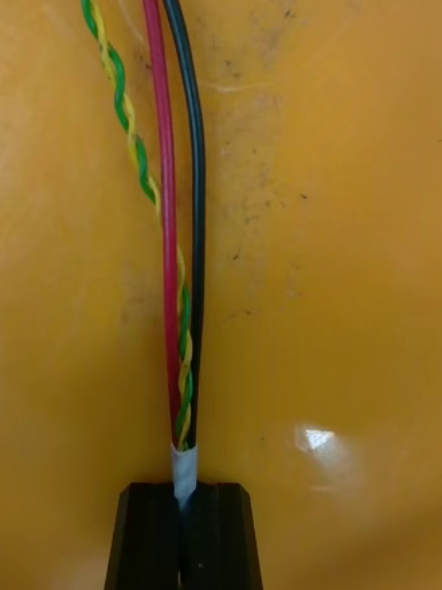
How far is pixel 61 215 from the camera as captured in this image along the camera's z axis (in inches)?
3.00

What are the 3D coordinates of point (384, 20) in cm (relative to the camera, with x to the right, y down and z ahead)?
(2.1, -3.5, 6.6)

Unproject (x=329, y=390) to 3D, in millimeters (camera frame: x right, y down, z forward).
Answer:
(18, 16, 92)

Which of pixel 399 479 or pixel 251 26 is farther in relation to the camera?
pixel 399 479

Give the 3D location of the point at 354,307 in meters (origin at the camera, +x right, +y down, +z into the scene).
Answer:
(0.021, 0.002, 0.084)

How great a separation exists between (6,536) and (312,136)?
0.311 feet

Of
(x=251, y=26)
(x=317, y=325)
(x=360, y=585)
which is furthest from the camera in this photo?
(x=360, y=585)

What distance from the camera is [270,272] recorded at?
81mm

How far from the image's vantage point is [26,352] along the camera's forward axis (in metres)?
0.087

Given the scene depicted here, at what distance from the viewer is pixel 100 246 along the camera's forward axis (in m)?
0.079

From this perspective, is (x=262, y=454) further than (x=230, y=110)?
Yes

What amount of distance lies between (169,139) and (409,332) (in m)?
0.048

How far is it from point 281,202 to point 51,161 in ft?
0.109

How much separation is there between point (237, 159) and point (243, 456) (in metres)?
0.053

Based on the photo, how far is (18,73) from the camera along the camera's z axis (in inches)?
2.63

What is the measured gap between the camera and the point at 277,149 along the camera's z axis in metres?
0.073

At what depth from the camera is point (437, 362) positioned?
0.294ft

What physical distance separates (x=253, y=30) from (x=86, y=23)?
2.2cm

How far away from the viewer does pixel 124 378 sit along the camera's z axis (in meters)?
0.090

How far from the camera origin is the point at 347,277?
0.082 meters

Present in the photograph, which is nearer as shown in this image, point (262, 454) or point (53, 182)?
point (53, 182)

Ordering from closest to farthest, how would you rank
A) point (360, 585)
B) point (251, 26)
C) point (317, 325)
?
point (251, 26) < point (317, 325) < point (360, 585)

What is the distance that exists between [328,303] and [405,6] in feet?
0.140
